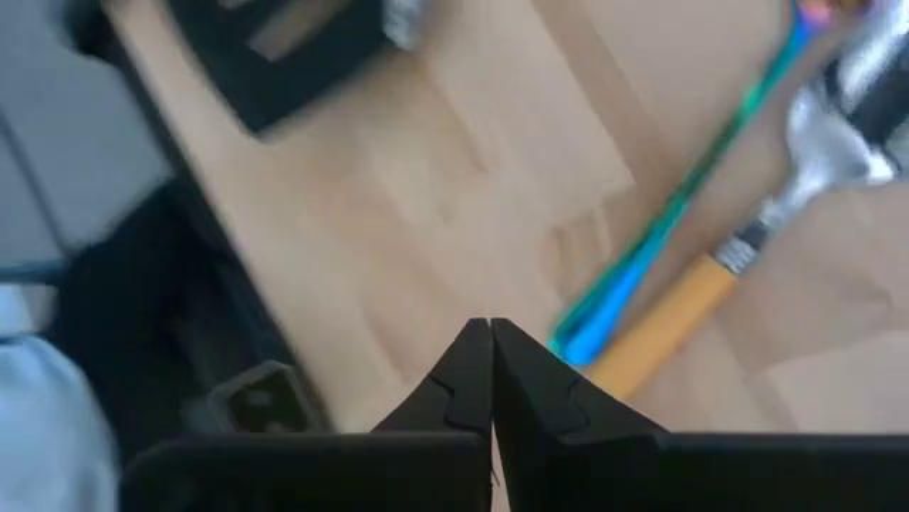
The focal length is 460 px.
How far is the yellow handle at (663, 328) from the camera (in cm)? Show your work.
Real size ≈ 1.5 cm
Edges: (648, 313), (679, 344)
Apparent size = √((679 − 648)² + (344 − 313)²) = 44 px
Depth = focal length × real size / apparent size = 460 × 1.5 / 44 = 15.7 cm
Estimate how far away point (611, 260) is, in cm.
17.4
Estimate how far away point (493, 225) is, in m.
0.191
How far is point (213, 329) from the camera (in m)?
0.242
